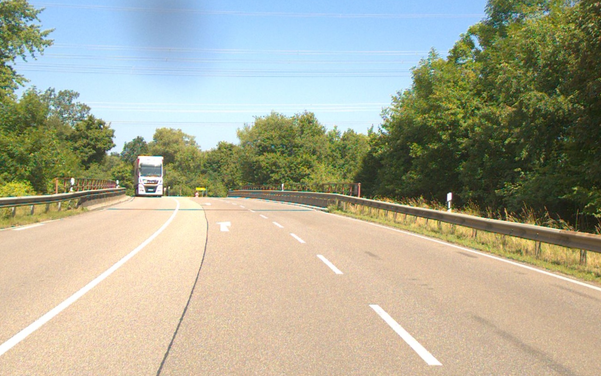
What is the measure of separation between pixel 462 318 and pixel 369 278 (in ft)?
11.0

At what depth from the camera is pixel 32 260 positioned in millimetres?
13432

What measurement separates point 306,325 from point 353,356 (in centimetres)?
132

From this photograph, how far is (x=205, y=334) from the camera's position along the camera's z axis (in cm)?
726

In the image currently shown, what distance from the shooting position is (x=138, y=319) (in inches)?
315

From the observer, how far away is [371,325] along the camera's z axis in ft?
26.0

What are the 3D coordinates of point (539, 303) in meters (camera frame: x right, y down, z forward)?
(2.98, 1.37, 9.36)

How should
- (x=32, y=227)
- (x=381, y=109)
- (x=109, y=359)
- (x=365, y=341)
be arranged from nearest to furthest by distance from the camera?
(x=109, y=359)
(x=365, y=341)
(x=32, y=227)
(x=381, y=109)

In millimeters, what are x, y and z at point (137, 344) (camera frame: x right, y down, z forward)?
(-1494, 1368, 6918)

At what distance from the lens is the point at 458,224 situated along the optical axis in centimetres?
2170

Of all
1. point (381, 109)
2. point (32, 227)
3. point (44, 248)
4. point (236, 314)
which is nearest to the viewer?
point (236, 314)

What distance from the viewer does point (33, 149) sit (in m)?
38.3

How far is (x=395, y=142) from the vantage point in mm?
38731

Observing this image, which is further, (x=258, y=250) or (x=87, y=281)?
(x=258, y=250)

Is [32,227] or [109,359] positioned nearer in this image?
[109,359]

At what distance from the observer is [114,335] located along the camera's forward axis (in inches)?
284

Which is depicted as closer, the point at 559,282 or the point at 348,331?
the point at 348,331

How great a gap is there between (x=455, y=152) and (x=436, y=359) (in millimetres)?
28147

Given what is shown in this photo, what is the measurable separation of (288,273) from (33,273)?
3.96m

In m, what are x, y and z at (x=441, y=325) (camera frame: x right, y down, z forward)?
(1.49, 1.38, 7.96)

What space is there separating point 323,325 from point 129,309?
2385 millimetres

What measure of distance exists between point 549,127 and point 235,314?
23.5 meters

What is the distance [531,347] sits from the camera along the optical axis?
22.7ft
